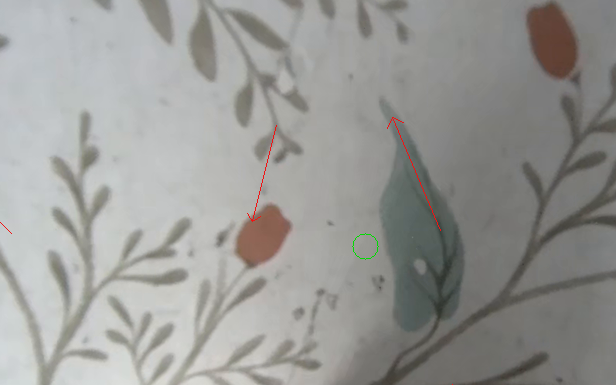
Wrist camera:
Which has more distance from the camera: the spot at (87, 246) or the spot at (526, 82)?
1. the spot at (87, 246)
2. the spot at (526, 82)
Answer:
1. the spot at (87, 246)
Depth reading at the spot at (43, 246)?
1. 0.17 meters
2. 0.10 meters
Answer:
2. 0.10 meters
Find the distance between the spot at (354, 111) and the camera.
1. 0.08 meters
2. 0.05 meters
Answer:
1. 0.08 meters
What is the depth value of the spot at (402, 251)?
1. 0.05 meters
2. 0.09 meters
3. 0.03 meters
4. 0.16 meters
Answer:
2. 0.09 meters
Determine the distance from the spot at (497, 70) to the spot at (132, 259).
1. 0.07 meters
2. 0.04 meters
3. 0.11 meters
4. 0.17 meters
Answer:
1. 0.07 meters
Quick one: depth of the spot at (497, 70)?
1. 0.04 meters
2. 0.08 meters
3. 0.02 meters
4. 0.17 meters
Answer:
2. 0.08 meters
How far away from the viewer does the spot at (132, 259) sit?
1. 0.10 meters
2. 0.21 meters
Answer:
1. 0.10 meters
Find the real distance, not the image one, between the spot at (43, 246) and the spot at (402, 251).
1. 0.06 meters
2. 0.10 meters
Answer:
1. 0.06 meters
